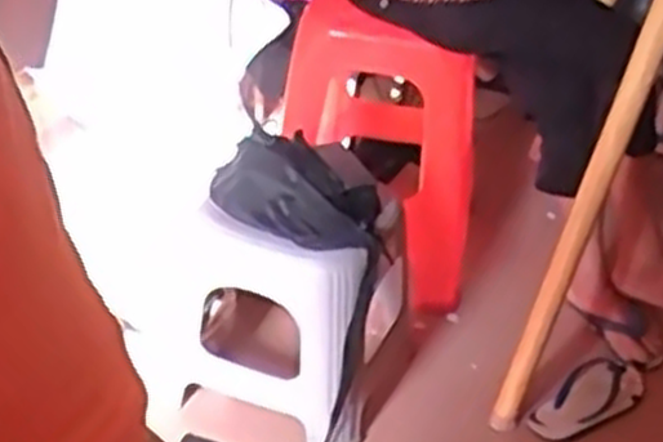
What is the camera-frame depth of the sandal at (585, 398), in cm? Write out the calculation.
Edges: (527, 425), (639, 370)
Real size across the line of sight: about 19.8 cm
Apparent size = sqrt((639 - 527)^2 + (425 - 370)^2) = 125 px
Focal length: about 1000 px
Distance = focal length * real size / apparent size = 1000 * 19.8 / 125 = 158.4 cm
